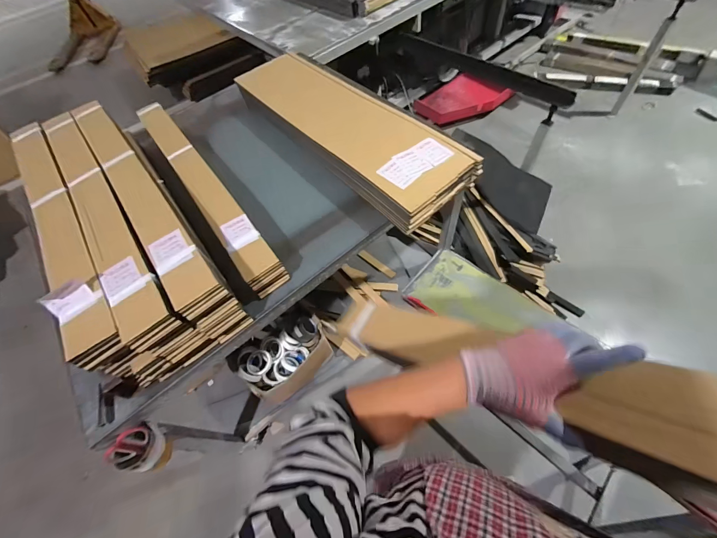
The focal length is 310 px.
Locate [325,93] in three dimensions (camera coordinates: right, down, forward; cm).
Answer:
(-12.3, -65.1, 113.3)

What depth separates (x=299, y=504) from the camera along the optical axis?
24.2 centimetres

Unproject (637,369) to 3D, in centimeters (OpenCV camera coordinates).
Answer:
(29.1, 10.5, 31.9)

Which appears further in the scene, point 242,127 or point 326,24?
point 326,24

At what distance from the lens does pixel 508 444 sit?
1223 mm

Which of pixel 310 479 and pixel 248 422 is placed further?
pixel 248 422

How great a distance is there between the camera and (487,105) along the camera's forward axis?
2.48 metres

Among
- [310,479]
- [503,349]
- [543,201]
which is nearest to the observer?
[310,479]

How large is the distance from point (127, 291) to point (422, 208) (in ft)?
2.31

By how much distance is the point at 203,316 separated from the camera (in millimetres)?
651

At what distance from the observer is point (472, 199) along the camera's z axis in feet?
6.24

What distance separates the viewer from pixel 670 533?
637 mm

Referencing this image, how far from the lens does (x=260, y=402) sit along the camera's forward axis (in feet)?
4.10

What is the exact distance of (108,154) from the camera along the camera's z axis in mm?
916

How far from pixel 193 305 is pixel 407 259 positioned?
1170 mm

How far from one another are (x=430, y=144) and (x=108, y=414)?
3.508 ft

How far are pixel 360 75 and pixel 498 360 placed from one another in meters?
2.19

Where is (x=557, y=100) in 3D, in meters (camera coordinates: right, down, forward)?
(0.950, -0.804, 1.458)

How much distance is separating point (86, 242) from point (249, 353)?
0.68 metres

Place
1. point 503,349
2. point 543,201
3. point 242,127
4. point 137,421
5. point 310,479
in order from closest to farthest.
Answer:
point 310,479
point 503,349
point 137,421
point 242,127
point 543,201

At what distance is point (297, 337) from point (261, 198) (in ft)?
1.83

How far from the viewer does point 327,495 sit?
0.25m
